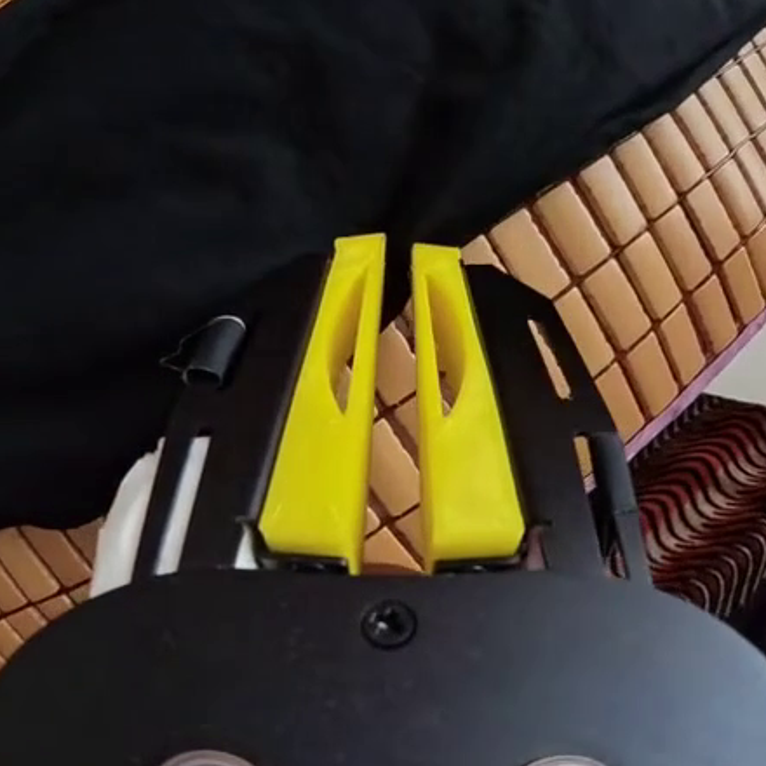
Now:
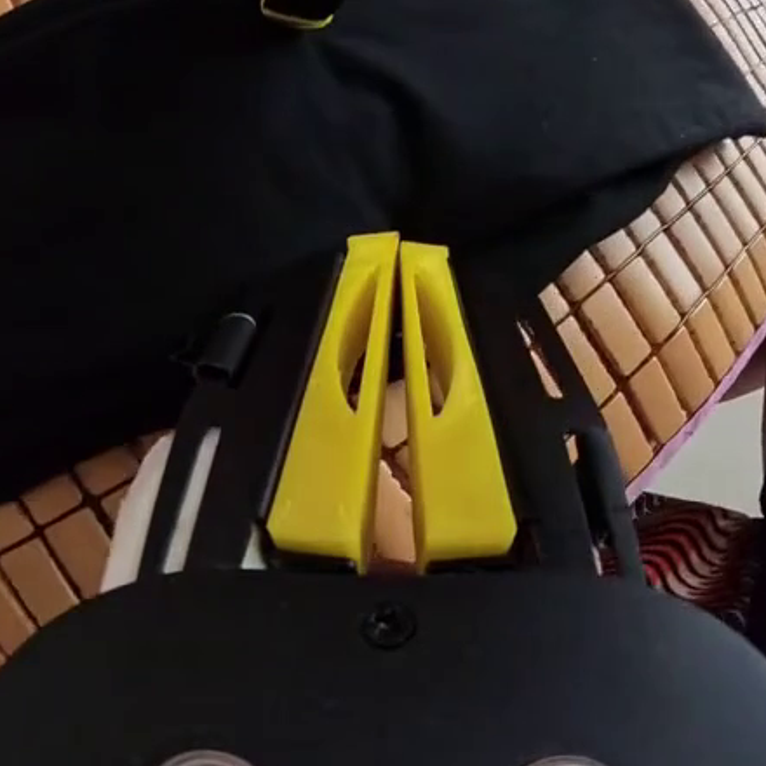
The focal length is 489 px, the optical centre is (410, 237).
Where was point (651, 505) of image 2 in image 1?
[711, 405]
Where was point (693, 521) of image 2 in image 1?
[751, 418]
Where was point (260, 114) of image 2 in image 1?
[428, 13]
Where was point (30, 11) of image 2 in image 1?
out of view
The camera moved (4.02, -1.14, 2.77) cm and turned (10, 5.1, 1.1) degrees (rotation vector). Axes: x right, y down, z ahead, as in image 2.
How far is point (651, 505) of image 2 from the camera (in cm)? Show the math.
Same point in image 1: (711, 405)
Lens distortion: too large to triangulate
Estimated depth: about 34.4 cm
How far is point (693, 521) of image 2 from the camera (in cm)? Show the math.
Same point in image 1: (751, 418)
Lens distortion: too large to triangulate
Estimated depth: about 29.6 cm
